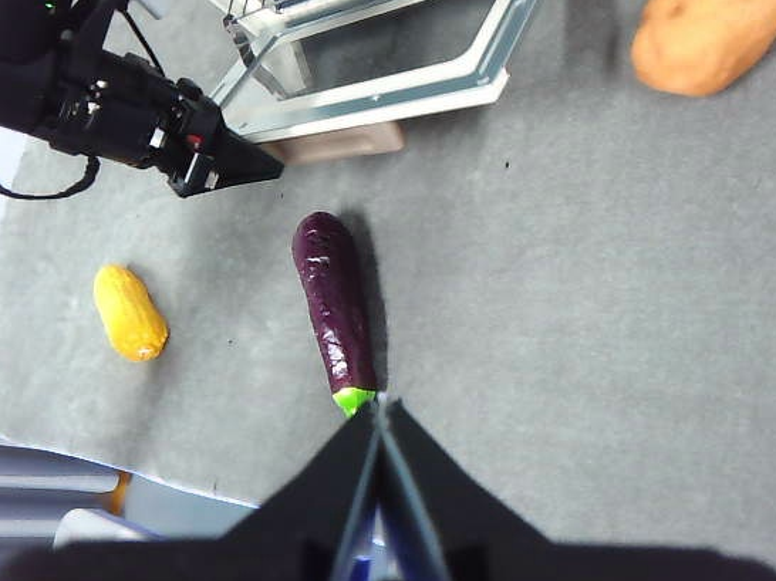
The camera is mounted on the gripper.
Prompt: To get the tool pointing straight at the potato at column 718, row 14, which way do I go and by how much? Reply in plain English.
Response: Needs 16.9 cm right and 8.5 cm up to point at the potato at column 718, row 14.

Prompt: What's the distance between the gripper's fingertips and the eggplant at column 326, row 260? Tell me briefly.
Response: 33.5 cm from the fingertips.

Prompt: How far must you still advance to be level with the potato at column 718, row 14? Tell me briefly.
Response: Still 24.0 cm.

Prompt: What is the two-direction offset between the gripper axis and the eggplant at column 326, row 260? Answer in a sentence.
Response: In the gripper's frame, pointing the fingers straight at the eggplant at column 326, row 260 calls for a shift of 4.3 cm left and 7.4 cm down.

